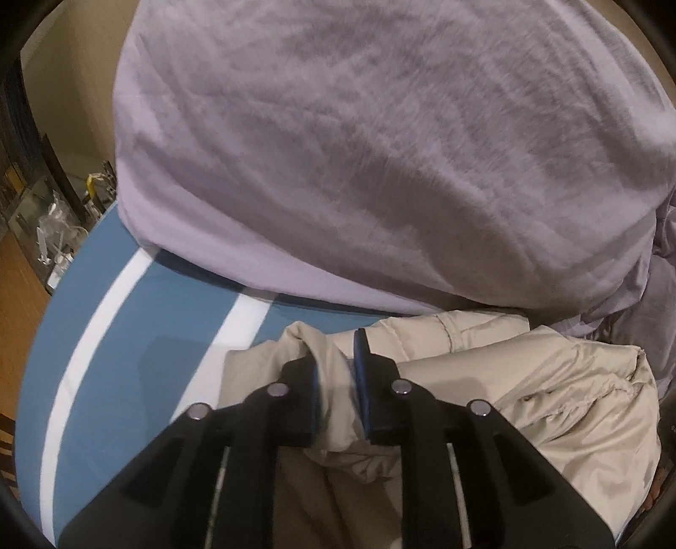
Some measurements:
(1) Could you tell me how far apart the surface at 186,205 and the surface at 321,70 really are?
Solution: Roughly 14.2 cm.
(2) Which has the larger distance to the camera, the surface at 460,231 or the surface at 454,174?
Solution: The surface at 460,231.
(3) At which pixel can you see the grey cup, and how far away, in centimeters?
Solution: Not visible.
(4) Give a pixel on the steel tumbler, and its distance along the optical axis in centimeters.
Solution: Steel tumbler not visible.
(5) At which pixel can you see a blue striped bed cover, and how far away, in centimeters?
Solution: 126,338, 16.8 cm
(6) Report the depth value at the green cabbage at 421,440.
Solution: No green cabbage in view.
